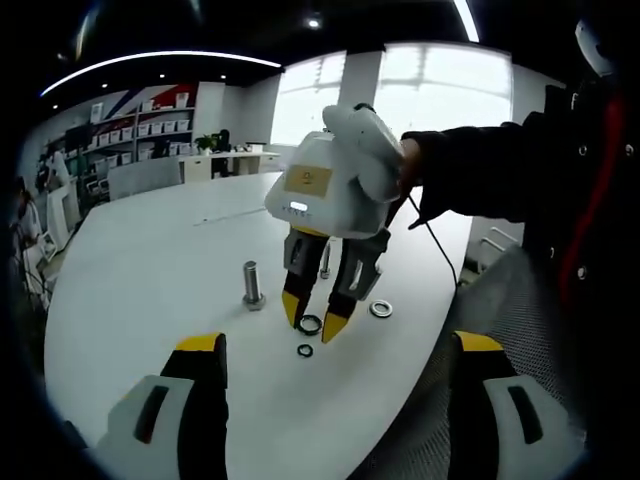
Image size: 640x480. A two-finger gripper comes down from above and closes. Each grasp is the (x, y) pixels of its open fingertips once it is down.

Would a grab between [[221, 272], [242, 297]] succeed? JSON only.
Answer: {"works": false, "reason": "slips"}

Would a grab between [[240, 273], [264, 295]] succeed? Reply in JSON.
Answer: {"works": true}

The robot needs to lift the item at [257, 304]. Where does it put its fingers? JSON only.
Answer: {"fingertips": [[239, 277], [268, 287]]}

